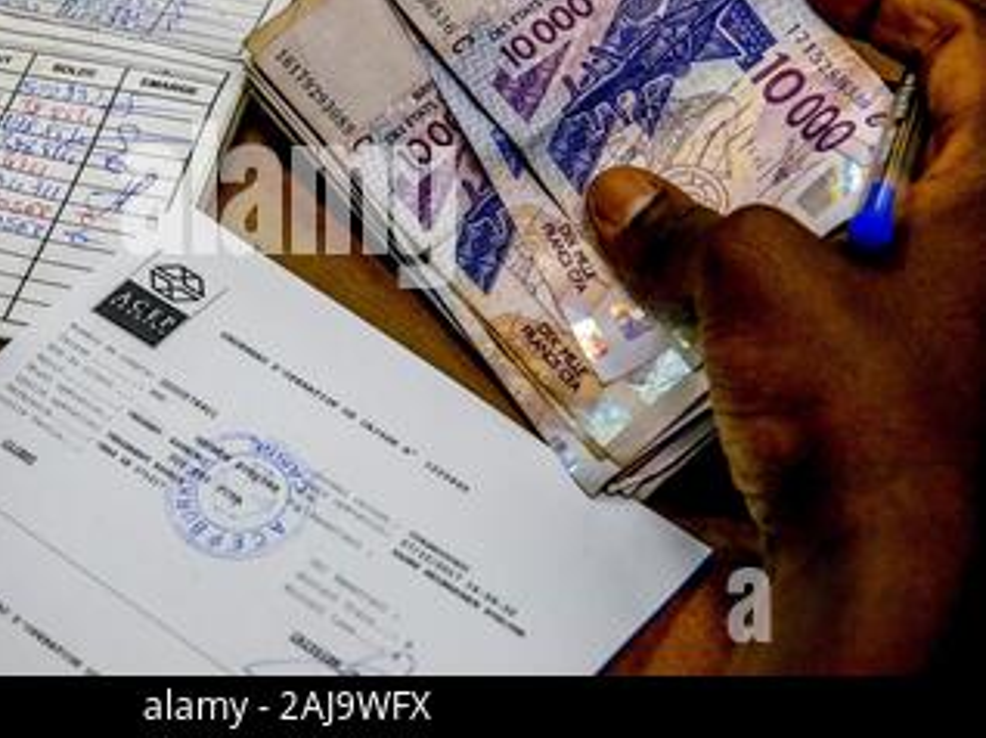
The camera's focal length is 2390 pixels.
How far is the stack of banknotes from where the picture was taken? In cm, please.
=> 62.6 centimeters.
Tell me the distance between the blue ink stamp at (240, 497) and the 10000 franc banknote at (624, 13). In cm, please.
=> They're about 16.5 centimeters apart.
Estimate the distance between the camera and the blue ink stamp. In cm, please.
=> Roughly 57.8 centimeters.
Hey, how wide's the blue ink stamp? In cm, please.
=> I'd say 3.5 centimeters.
